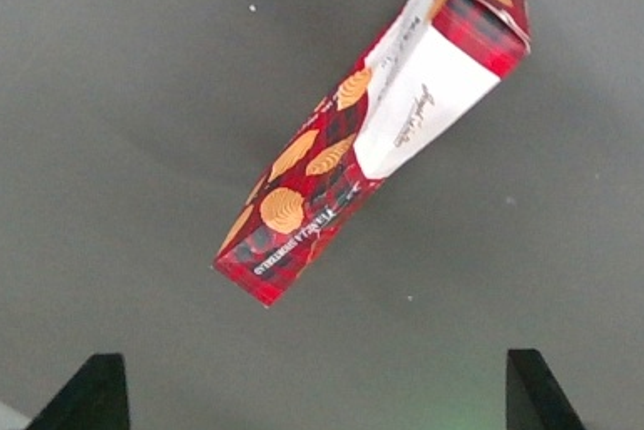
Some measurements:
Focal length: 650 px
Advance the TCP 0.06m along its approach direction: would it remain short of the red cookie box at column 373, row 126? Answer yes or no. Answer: yes
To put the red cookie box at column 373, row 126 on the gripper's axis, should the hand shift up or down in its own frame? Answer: up
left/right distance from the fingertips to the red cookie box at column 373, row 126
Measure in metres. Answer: right 0.020
